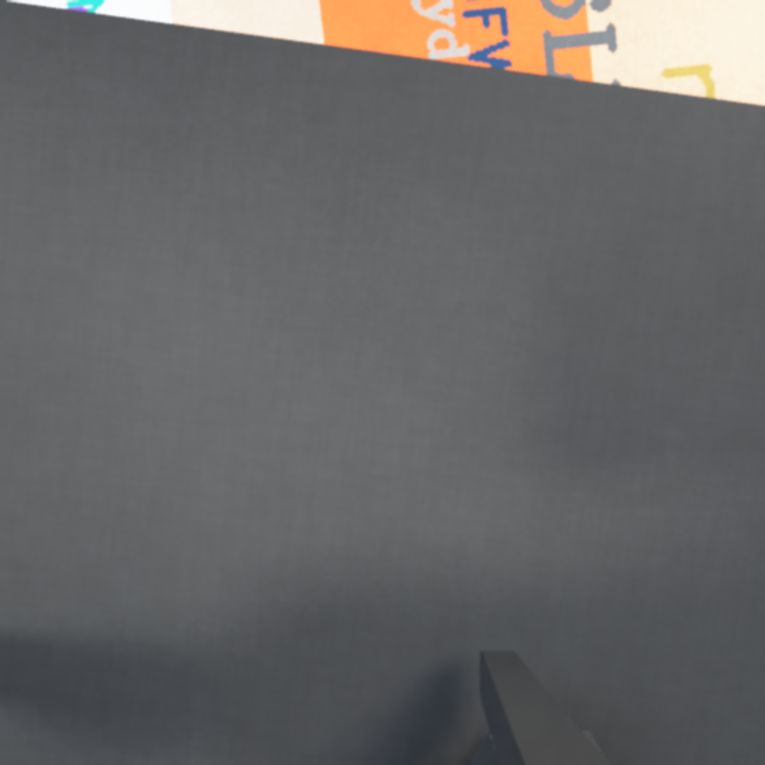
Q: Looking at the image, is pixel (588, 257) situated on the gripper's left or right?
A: Right for pixel (588, 257).
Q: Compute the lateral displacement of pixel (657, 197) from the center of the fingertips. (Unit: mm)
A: About 79 millimetres right, I think.
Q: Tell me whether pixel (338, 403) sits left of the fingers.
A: no
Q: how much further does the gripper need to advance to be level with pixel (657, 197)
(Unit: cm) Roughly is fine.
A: Roughly 1 centimetre ahead of the tips.
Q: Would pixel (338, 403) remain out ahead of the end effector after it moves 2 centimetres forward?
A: no
